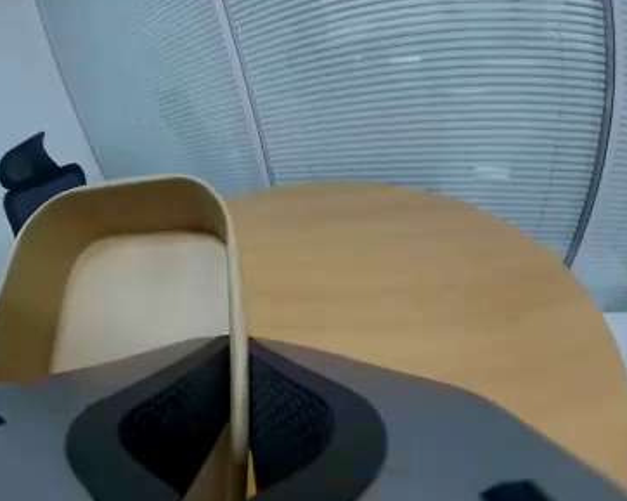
| measured depth of the spot at pixel (146, 137) | 86.0cm |
| estimated 3D distance, the spot at pixel (262, 300) to the spot at pixel (277, 330) | 6.6cm |
| the spot at pixel (32, 208) camera range | 59.0cm |
